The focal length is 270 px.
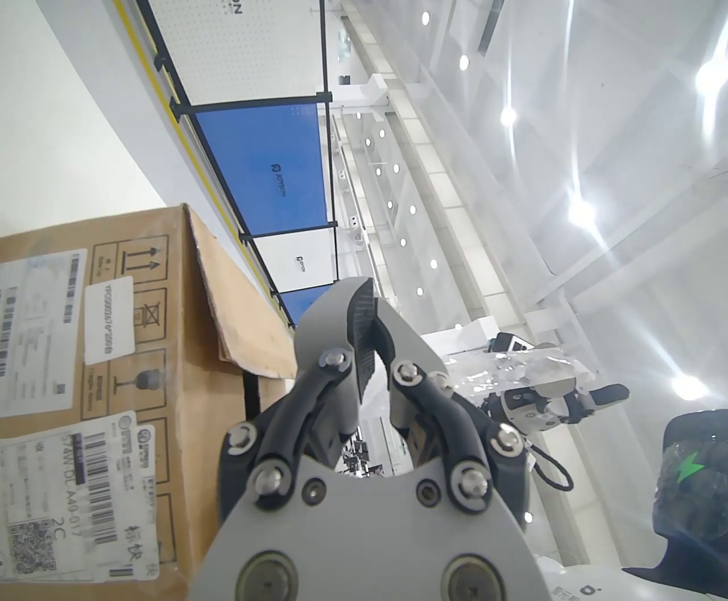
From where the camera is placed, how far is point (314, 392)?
80mm

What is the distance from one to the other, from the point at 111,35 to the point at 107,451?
2097 mm

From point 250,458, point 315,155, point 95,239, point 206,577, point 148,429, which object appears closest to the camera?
point 206,577

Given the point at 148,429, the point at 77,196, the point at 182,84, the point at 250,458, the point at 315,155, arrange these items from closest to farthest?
the point at 250,458, the point at 148,429, the point at 77,196, the point at 182,84, the point at 315,155

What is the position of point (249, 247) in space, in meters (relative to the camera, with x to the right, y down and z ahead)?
(-1.459, -0.638, 3.238)

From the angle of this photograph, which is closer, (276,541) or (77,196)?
(276,541)

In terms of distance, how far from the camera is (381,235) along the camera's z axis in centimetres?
738.6

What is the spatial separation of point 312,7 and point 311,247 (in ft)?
7.399

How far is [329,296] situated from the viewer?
0.109 metres

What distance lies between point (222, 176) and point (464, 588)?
9.977 ft

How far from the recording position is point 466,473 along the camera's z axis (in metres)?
0.059

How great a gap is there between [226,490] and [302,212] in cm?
316.9

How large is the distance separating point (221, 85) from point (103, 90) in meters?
0.905

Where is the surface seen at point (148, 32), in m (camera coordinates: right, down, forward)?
(-1.420, -1.706, 1.529)

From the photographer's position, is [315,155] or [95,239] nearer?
[95,239]

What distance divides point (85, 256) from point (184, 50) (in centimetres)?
236.7

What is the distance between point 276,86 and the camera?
1893 mm

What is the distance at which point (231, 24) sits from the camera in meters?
1.530

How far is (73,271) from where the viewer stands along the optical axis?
6.15 inches

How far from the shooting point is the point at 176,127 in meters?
1.851

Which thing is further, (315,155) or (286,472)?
(315,155)

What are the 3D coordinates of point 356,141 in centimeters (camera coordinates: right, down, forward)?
(-42.2, -444.4, 748.6)

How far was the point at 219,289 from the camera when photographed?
18.4cm
